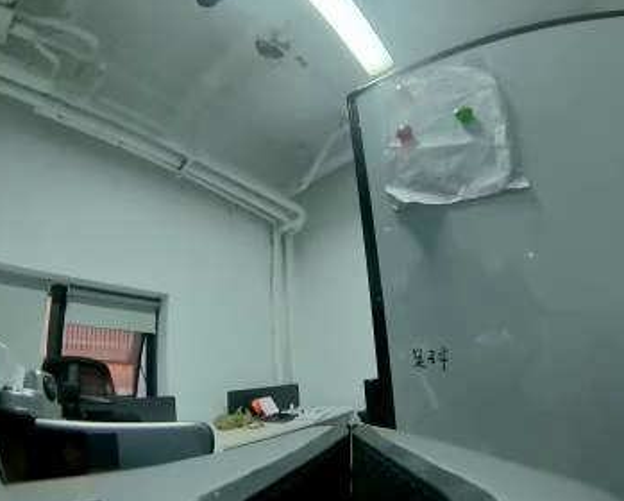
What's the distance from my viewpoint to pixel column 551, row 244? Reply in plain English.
From where the picture was taken, pixel column 551, row 244 is about 25.5 cm away.
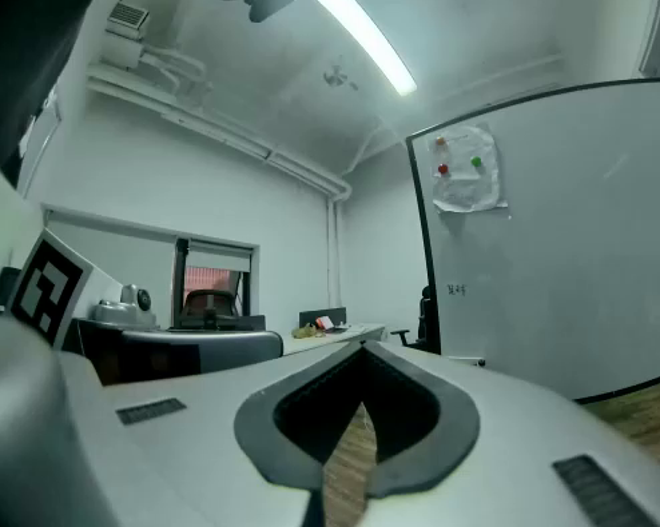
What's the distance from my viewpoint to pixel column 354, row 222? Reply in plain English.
From where the picture was taken, pixel column 354, row 222 is about 304.3 cm away.
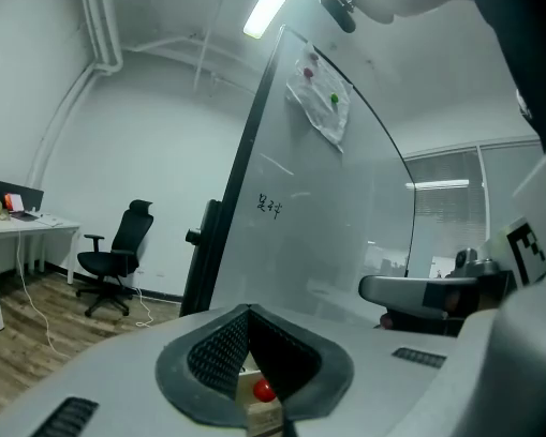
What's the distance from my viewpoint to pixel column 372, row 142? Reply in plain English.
From where the picture was taken, pixel column 372, row 142 is about 51.5 cm away.
